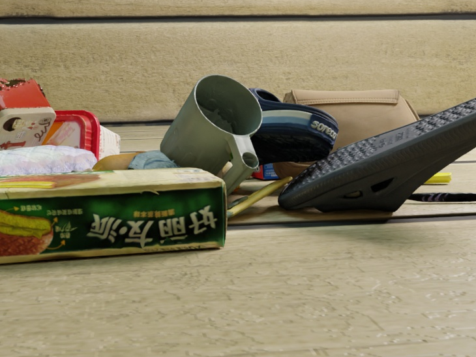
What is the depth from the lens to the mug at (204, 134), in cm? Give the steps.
Edge pixels: (234, 79), (182, 167)
Actual span parallel to the image plane ≈ 11.5 cm
Span in pixels = √((234 - 182)² + (167 - 79)²) = 102 px
Focal length ≈ 600 px
Distance = focal length × actual span / span in pixels = 600 × 11.5 / 102 = 67.6 cm
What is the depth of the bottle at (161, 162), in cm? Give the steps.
Edge pixels: (100, 159), (231, 165)
Actual span parallel to the image plane ≈ 15.8 cm
Span in pixels = √((231 - 100)² + (165 - 159)²) = 131 px
Distance = focal length × actual span / span in pixels = 600 × 15.8 / 131 = 72.4 cm
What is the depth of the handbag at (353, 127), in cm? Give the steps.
Edge pixels: (274, 169), (412, 107)
Actual span parallel to the image plane ≈ 21.2 cm
Span in pixels = √((412 - 274)² + (169 - 107)²) = 151 px
Distance = focal length × actual span / span in pixels = 600 × 21.2 / 151 = 84.2 cm
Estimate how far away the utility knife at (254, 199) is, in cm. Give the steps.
Edge pixels: (226, 215), (291, 177)
Actual span parallel to the image plane ≈ 8.4 cm
Span in pixels = √((291 - 226)² + (215 - 177)²) = 75 px
Distance = focal length × actual span / span in pixels = 600 × 8.4 / 75 = 67.2 cm
